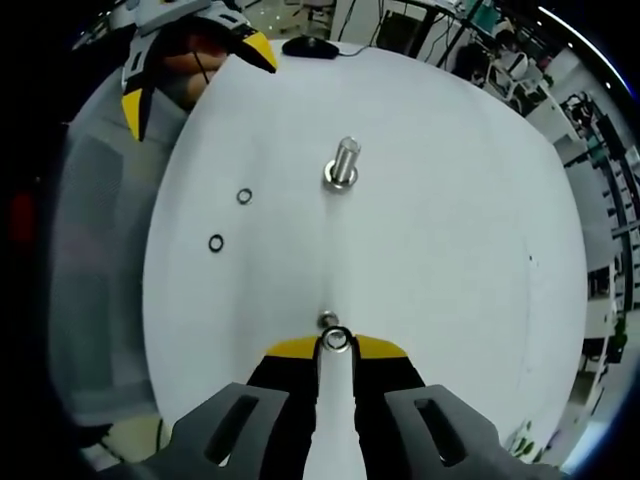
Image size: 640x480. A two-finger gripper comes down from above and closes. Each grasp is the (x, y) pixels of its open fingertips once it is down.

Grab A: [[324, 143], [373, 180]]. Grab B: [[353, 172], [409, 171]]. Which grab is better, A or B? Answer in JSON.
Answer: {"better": "A", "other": "finger_hits_object"}

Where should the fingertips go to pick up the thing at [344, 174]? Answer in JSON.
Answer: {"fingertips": [[323, 158], [364, 171]]}

